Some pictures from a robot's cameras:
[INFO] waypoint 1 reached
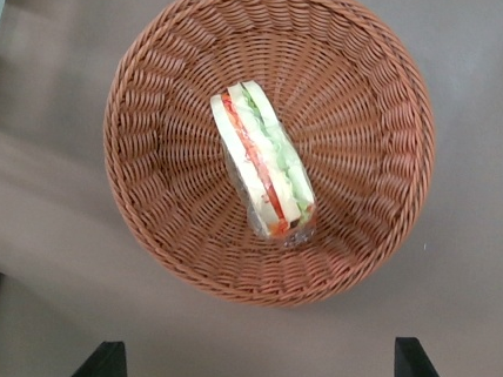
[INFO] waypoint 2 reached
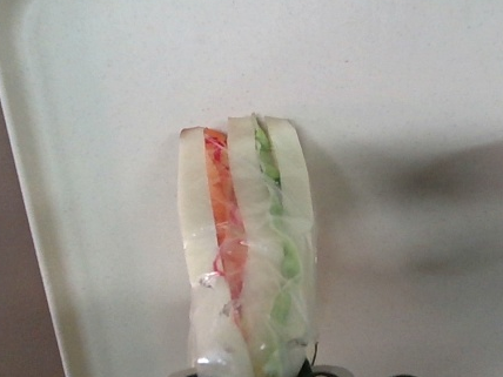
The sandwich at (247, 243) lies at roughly 0.138 metres from the camera.
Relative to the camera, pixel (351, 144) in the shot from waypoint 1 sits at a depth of 0.435 metres.
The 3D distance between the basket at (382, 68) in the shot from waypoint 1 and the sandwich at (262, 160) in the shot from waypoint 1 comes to 0.139 metres.
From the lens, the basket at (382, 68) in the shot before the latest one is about 0.394 metres away.
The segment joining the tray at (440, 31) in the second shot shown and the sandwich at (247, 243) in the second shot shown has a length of 0.130 metres.
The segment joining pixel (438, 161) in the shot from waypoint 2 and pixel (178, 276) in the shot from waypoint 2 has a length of 0.139 metres.
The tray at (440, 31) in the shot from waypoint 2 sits 0.191 metres from the camera.
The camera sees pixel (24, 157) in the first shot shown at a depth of 0.487 metres.
